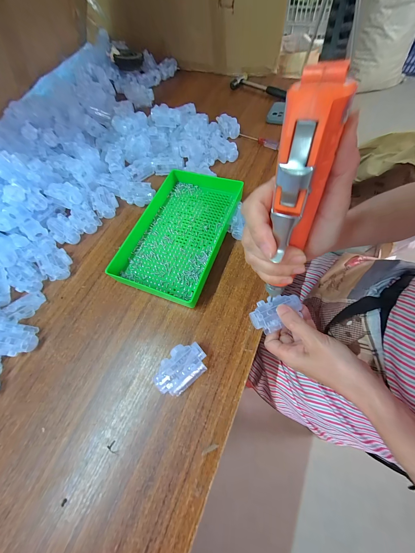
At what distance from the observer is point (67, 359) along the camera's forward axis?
11.69 inches

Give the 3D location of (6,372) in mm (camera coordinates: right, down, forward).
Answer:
(-293, 140, 297)

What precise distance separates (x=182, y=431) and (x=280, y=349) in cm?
15.7

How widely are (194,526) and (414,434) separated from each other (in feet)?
0.775

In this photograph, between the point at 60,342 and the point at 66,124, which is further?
the point at 66,124

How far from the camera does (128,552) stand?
20.5 cm

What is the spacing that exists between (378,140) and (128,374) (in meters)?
0.825

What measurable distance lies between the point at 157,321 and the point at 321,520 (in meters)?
0.914

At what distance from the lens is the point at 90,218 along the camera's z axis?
1.265 ft

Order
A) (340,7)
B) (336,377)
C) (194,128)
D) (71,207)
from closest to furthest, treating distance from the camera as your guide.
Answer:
(340,7), (336,377), (71,207), (194,128)

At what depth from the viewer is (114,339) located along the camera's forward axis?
0.304 m

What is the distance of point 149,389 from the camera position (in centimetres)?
27.1

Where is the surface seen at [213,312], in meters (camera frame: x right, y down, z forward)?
(0.010, 0.055, 0.310)

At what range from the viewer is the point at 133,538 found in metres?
0.210

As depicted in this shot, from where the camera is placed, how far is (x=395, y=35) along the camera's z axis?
1.205m

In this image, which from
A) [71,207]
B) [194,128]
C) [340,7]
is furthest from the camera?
[194,128]

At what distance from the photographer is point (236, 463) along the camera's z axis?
0.795m

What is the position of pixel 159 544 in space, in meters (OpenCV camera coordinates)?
(-0.049, 0.272, 0.207)

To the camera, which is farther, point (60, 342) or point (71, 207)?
point (71, 207)

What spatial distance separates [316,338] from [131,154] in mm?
497

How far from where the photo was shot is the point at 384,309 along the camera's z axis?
0.947 feet

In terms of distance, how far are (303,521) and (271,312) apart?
0.885 m

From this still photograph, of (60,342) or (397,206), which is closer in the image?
(397,206)
